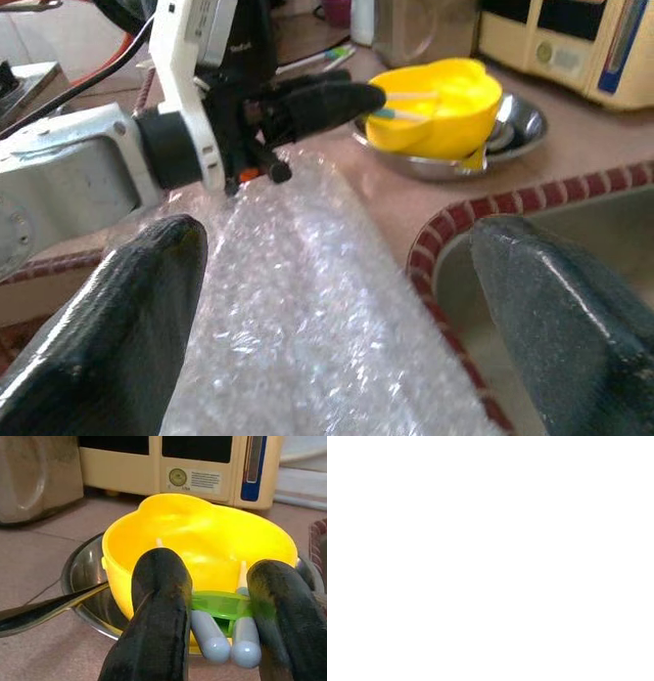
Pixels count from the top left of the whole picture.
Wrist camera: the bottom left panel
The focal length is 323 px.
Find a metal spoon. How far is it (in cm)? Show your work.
Pixel: (17, 618)
Endpoints: (35, 602), (41, 623)
Size in the image = √((41 − 35)² + (623 − 602)²) = 22 px
Physical size ≈ 1.1 cm
Distance from the camera = focal length × physical size ÷ size in the image = 323 × 1.1 ÷ 22 = 16.2 cm
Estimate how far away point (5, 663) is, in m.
0.172
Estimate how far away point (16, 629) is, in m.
0.147
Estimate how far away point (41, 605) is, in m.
0.157
